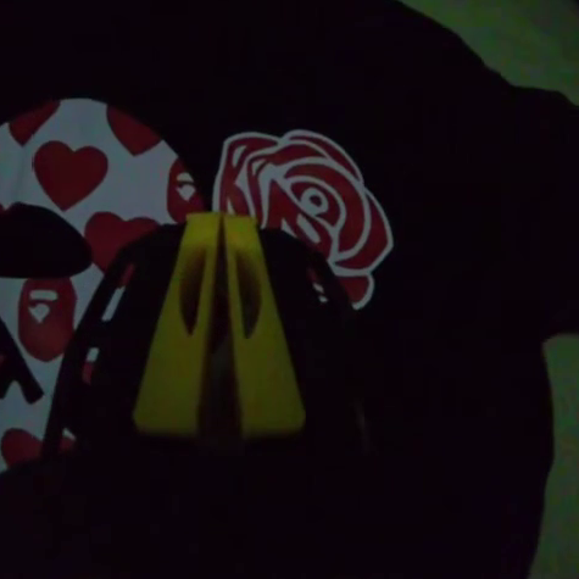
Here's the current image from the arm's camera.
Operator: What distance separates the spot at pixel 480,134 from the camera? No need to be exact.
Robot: 26 centimeters
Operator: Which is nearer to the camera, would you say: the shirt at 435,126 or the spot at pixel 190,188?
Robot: The spot at pixel 190,188
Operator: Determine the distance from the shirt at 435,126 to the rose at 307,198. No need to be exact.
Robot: 14 centimeters
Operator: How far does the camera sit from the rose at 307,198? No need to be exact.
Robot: 22 centimeters
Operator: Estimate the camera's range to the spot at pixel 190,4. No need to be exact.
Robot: 22 centimeters
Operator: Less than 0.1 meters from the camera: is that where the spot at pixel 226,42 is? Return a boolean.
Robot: False
